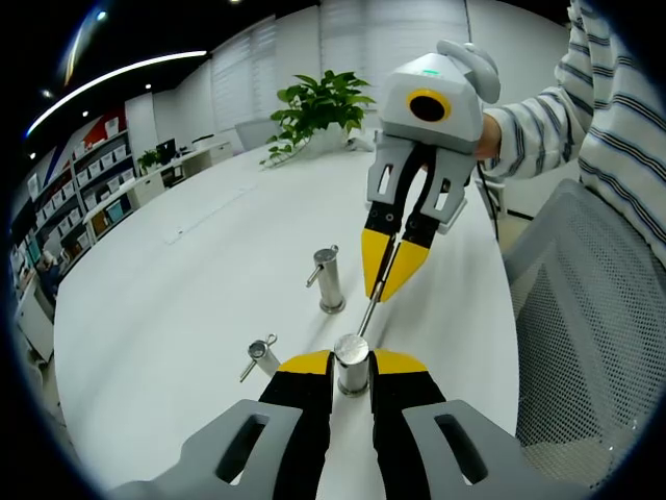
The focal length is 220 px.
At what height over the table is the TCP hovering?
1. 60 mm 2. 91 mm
1.
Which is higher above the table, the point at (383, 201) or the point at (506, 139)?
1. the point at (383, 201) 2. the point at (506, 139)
2.
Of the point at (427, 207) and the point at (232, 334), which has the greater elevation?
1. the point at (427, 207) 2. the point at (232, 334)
1.
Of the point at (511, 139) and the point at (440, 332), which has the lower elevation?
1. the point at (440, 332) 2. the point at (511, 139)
1.
